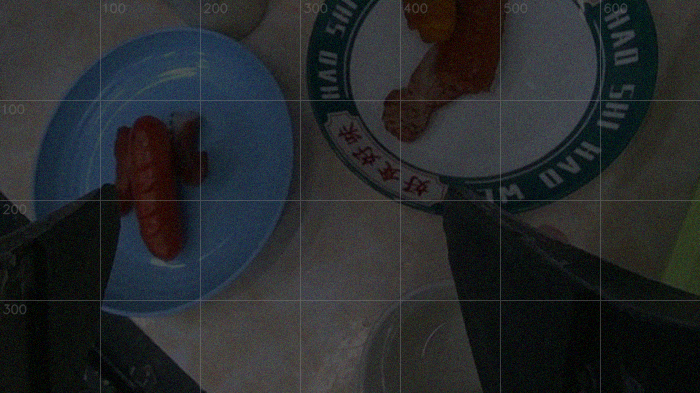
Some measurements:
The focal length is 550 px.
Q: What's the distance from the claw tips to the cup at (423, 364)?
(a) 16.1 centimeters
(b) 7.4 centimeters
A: (a)
